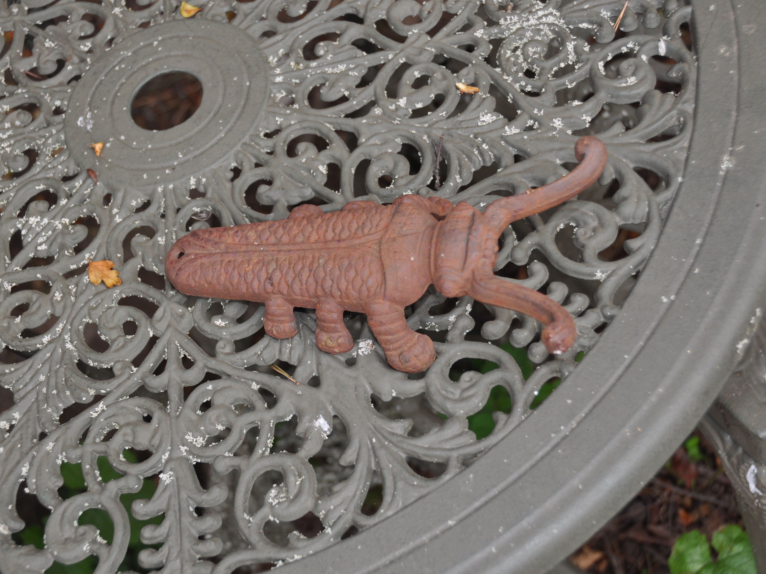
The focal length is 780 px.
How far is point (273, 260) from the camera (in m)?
0.469
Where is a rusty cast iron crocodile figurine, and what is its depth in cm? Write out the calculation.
Pixel: (377, 264)
Edge pixels: (172, 282), (600, 172)
Size in the image = sqrt((600 - 172)**2 + (282 - 172)**2) = 442 px
Actual size ~ 25.5 cm
Depth = focal length * actual size / size in the image = 780 * 25.5 / 442 = 45.0 cm
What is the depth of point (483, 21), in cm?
58.6
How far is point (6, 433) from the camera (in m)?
0.510
